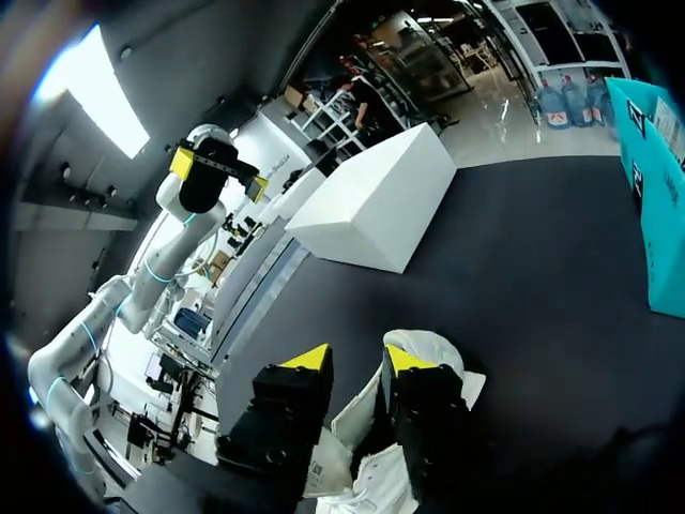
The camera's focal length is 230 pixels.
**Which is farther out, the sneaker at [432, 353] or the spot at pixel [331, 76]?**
the spot at pixel [331, 76]

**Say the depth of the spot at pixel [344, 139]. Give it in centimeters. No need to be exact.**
400 centimeters

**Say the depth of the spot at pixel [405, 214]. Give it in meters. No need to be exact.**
0.38 meters

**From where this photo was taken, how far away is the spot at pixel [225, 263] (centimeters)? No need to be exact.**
375 centimeters

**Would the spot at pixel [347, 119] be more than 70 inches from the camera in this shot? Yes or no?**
yes

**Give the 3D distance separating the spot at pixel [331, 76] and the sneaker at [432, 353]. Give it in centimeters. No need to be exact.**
355 centimeters

